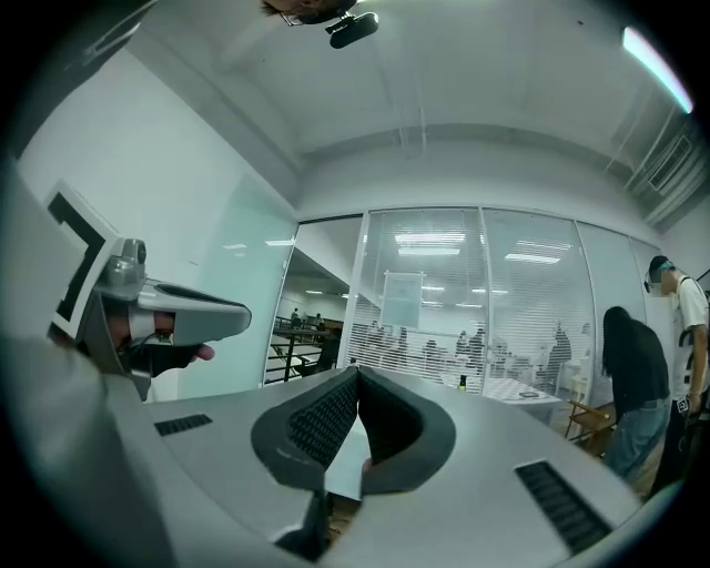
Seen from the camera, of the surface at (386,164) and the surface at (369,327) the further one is the surface at (386,164).
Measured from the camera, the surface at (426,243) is 1.3 metres away.
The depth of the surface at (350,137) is 1.6 metres.
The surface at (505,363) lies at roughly 0.9 metres from the camera.
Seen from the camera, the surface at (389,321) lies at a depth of 1.3 metres.
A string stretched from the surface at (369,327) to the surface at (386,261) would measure 0.6 metres.
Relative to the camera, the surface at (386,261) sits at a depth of 1.4 metres.
